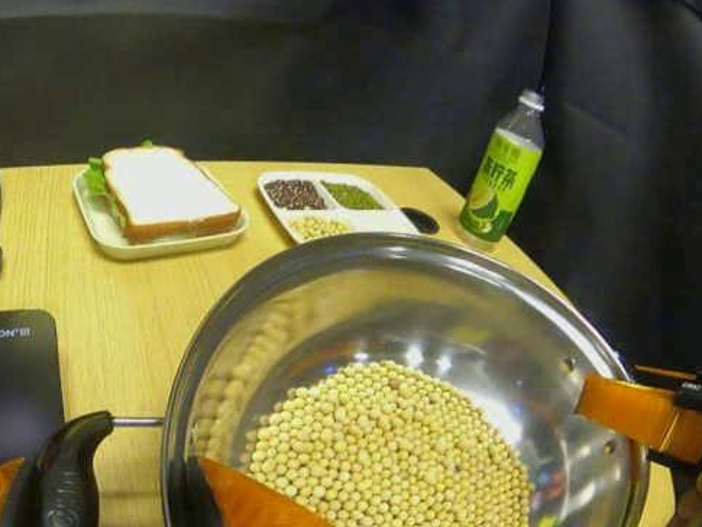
Quick one: depth of the spot at (294,413), in m? Round it. Answer in a sentence.
It's about 0.24 m away.
The spot at (229,256) or the spot at (463,26): which one is nearer the camera? Answer in a sentence.
The spot at (229,256) is nearer the lens.
Compute the depth of the spot at (495,340) in camera coordinates. I need it in m. Round it. Tell me briefly.
Roughly 0.30 m from the viewpoint.
